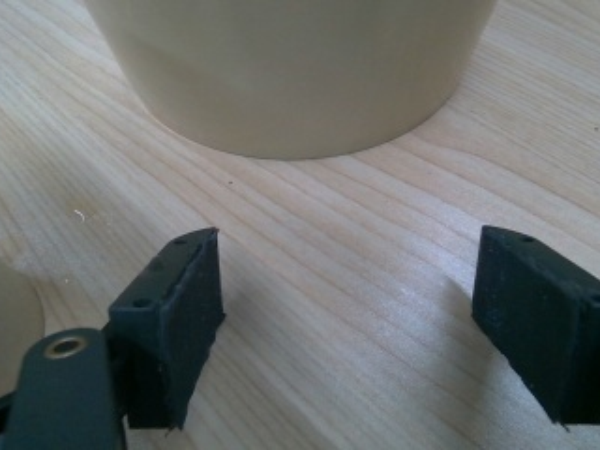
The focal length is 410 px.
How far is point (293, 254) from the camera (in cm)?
11.4
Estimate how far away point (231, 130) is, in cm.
12.2
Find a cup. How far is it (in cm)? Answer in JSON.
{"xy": [278, 79], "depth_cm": 10.4}
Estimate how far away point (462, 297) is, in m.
0.11
